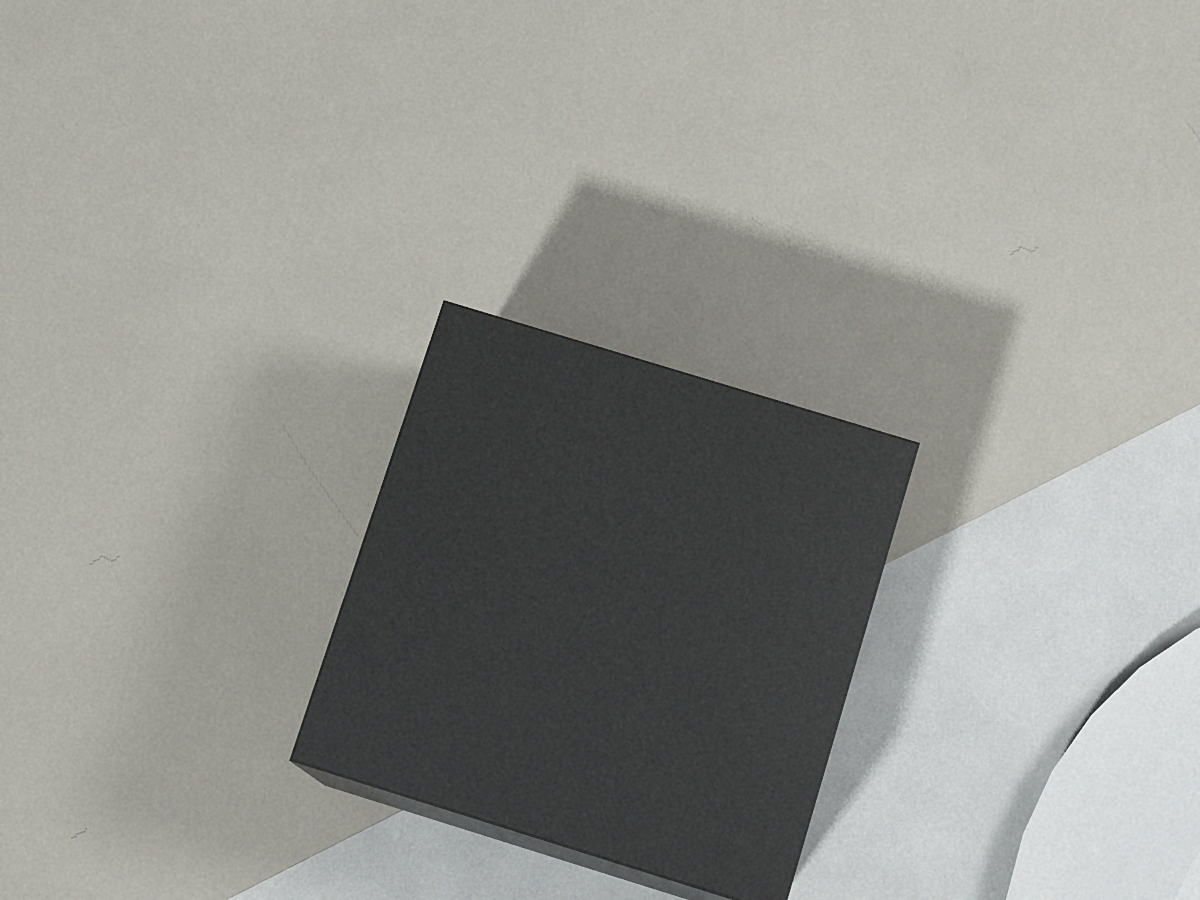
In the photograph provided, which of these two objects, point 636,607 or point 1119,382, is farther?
point 1119,382

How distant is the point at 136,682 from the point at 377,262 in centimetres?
15.0

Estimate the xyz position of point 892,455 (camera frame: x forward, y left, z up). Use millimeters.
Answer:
(676, -80, -2)

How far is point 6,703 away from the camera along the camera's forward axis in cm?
75.0

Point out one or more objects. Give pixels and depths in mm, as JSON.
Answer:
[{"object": "box", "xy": [606, 611], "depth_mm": 667}]

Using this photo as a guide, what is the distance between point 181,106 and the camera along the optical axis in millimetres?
789

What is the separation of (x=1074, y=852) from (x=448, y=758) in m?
0.194

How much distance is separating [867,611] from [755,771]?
0.173 feet

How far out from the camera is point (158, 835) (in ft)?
2.432

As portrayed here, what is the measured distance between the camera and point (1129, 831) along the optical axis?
28.72 inches

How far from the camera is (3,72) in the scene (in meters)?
0.792

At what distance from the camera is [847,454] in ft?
2.219

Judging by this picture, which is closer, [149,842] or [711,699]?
[711,699]

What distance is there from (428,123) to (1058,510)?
232 millimetres

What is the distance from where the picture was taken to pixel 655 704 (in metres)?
0.662

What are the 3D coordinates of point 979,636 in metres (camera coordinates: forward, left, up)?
(0.753, -0.115, -0.057)

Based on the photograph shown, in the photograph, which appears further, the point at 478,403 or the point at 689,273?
the point at 689,273

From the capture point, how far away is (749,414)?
2.226 feet
